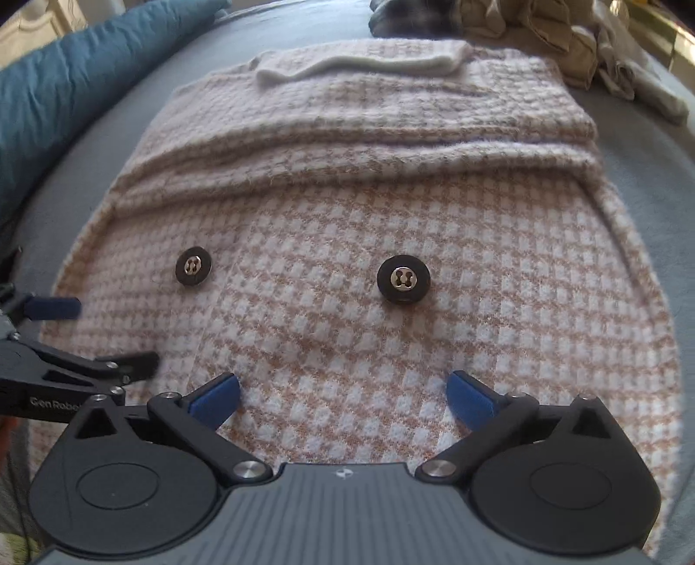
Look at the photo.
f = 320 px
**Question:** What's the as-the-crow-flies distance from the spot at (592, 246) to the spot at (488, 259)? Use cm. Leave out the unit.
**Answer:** 7.6

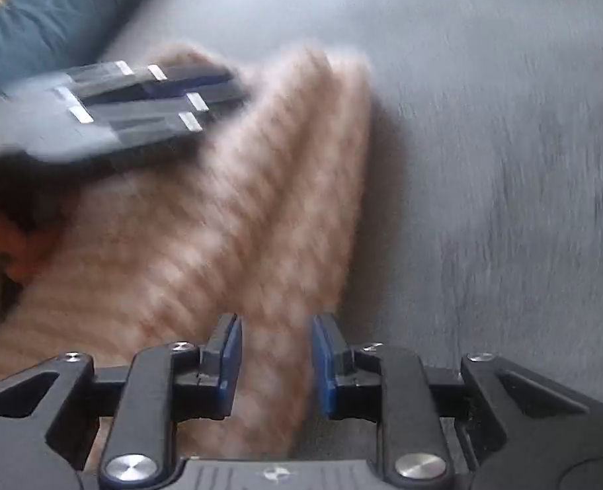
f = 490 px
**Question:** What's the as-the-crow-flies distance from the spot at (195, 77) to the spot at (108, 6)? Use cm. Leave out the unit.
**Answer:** 67.1

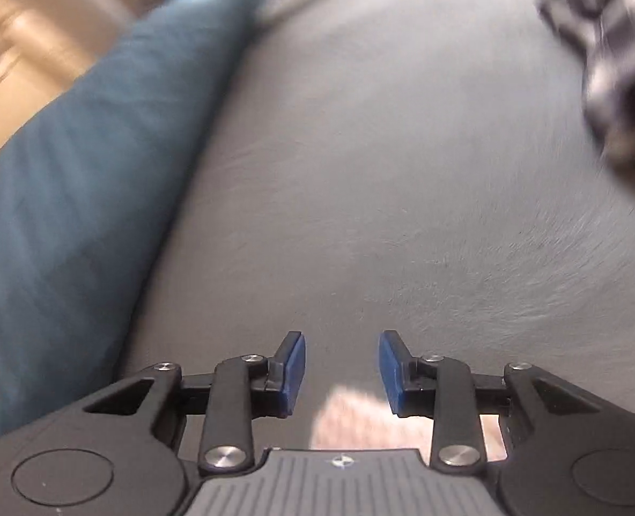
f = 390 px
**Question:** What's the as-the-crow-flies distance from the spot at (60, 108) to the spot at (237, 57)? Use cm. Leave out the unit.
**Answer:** 27.8

